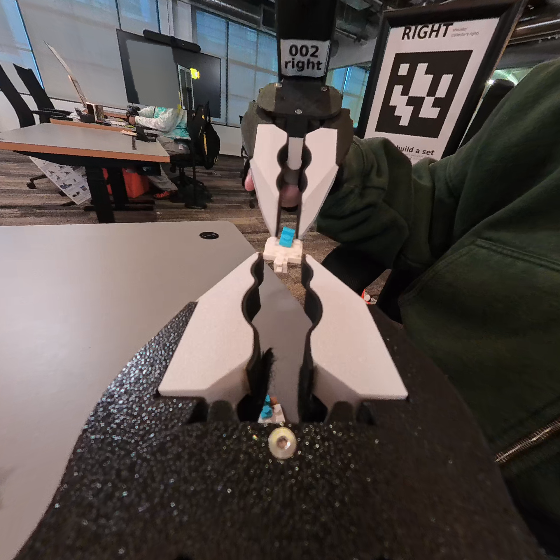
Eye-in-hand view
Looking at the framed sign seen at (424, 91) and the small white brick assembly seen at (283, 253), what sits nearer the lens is the small white brick assembly.
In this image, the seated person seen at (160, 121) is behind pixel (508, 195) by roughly 217cm.
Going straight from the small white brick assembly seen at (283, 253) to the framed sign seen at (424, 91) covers 65cm.
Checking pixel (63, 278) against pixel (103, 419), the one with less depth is pixel (103, 419).
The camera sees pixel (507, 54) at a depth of 374cm.
